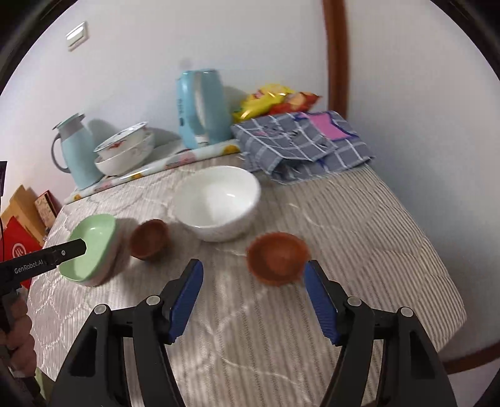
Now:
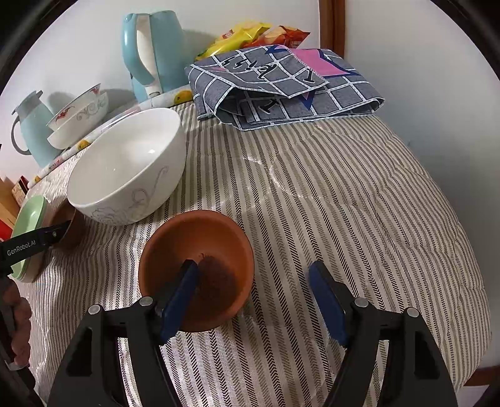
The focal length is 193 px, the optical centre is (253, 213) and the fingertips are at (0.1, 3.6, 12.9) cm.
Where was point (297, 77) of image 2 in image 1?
[315, 143]
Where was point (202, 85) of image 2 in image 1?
[253, 149]
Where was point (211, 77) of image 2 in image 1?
[260, 144]
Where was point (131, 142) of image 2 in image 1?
[214, 188]
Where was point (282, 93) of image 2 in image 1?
[307, 157]
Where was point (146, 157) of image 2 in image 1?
[229, 199]
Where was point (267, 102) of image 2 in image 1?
[295, 163]
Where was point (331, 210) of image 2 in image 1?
[340, 234]
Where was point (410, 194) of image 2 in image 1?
[387, 221]
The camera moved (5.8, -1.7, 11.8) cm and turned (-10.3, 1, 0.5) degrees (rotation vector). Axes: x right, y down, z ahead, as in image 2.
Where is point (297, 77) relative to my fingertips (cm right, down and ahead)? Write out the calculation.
In image 1: (315, 143)
Lens distortion: too large to triangulate
Estimated depth ≈ 22.4 cm
Right of the camera ≈ 6.3 cm
Down from the camera ≈ -19.6 cm
Offset = (right, down, depth) - fingertips = (6.3, -19.6, 22.4) - (0.1, 3.6, 12.9) = (6.2, -23.2, 9.5) cm
Would closing now pinch that exact spot? no
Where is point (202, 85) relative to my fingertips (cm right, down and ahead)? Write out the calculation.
In image 1: (253, 149)
Lens distortion: too large to triangulate
Estimated depth ≈ 19.4 cm
Right of the camera ≈ -6.4 cm
Down from the camera ≈ -15.7 cm
Offset = (right, down, depth) - fingertips = (-6.4, -15.7, 19.4) - (0.1, 3.6, 12.9) = (-6.5, -19.3, 6.5) cm
Would closing now pinch that exact spot? no
